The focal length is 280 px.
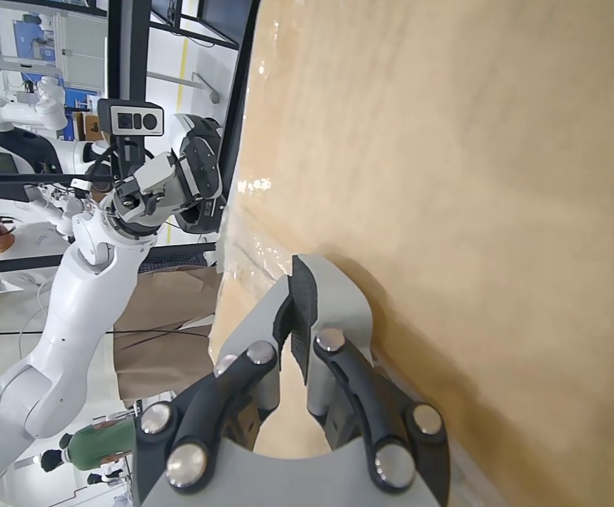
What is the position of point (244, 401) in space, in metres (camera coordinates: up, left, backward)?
(-0.040, 0.017, -0.073)

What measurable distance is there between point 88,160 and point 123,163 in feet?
4.119

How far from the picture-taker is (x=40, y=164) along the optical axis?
117.9 centimetres

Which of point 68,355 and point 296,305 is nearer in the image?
point 296,305

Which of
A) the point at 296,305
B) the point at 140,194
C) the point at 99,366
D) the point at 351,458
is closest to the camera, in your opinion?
the point at 351,458

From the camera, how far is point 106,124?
0.299 metres

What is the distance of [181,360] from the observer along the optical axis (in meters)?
0.724

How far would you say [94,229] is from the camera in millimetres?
355

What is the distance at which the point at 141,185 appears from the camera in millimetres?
256

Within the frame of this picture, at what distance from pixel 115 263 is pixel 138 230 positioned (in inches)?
3.29

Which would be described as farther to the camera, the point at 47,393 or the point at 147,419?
the point at 47,393

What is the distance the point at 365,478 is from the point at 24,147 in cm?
176.0

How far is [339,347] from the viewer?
0.077 metres

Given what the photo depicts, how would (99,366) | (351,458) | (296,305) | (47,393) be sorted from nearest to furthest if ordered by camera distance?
(351,458) → (296,305) → (47,393) → (99,366)

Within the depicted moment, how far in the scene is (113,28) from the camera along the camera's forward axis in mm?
581

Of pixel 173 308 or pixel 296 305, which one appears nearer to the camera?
pixel 296 305

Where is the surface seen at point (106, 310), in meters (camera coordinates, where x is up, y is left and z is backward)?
(-0.094, 0.320, -0.430)

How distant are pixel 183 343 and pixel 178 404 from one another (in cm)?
75.8

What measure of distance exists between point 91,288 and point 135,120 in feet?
0.819

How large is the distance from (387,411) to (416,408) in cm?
1.0

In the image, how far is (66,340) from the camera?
418mm

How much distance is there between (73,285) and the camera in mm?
396

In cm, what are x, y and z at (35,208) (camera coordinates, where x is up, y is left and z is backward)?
(20.7, 126.6, -123.3)
